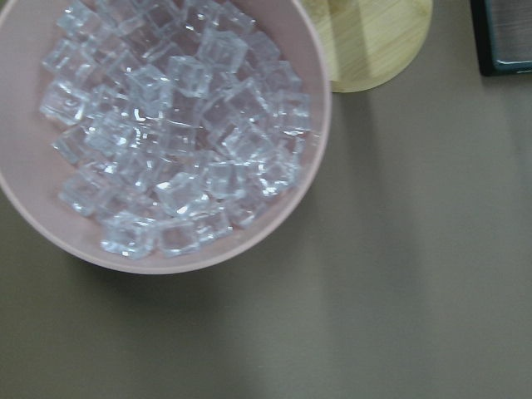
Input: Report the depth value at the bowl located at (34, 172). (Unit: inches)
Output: 9
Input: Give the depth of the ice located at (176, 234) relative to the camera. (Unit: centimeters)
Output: 25
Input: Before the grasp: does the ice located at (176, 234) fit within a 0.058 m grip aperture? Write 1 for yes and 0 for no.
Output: 1
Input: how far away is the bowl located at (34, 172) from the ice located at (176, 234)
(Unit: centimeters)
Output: 10
